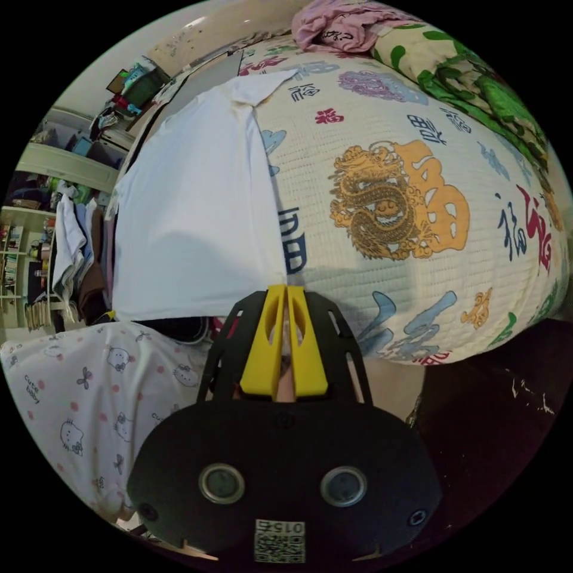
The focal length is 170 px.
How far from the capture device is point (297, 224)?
26.2 centimetres

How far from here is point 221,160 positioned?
28.4cm

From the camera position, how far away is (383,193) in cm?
21.2

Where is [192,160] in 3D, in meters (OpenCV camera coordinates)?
(-0.244, -0.343, 0.307)

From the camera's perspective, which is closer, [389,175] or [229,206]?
[389,175]

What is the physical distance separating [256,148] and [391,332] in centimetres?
43.4

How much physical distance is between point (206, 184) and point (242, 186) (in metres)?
0.099

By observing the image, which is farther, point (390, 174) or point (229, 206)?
point (229, 206)

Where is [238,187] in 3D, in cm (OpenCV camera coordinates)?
(-9.6, -21.1, 28.2)

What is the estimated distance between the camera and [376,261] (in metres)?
0.229

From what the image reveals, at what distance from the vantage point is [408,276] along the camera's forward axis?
0.699 feet

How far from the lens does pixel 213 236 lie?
11.63 inches

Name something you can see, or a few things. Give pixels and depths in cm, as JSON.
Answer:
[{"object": "bed quilt", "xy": [418, 197], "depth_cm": 19.2}]

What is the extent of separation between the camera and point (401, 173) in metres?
0.197

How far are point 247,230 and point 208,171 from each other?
0.196m

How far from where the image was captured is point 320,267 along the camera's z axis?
258mm

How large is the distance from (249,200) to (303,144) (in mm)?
158
